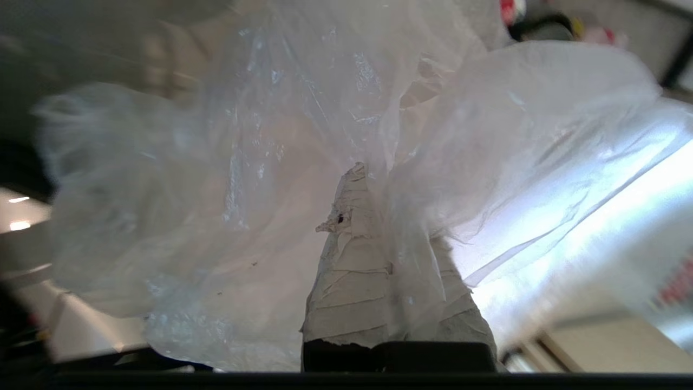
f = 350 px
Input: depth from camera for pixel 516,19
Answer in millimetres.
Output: 719 mm
